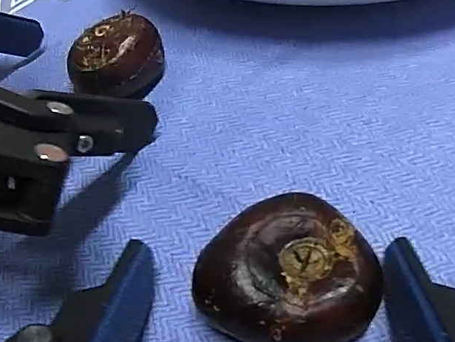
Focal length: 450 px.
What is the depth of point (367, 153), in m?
0.151
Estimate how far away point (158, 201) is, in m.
0.144
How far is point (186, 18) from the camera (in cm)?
21.1
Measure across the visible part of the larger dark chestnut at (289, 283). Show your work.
Real size ≈ 4.1 cm
Edge pixels: (235, 338), (350, 223)
Apparent size = √((350 - 235)² + (338 - 223)²) = 163 px
